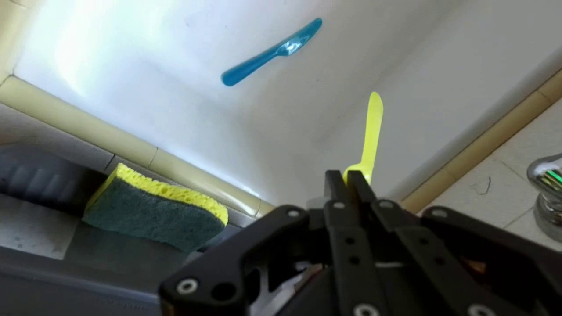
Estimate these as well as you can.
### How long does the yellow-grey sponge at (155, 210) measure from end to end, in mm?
117mm

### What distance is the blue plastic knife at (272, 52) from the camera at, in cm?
48.9cm

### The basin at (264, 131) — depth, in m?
0.558m

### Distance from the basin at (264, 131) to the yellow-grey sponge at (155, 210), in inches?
11.3in

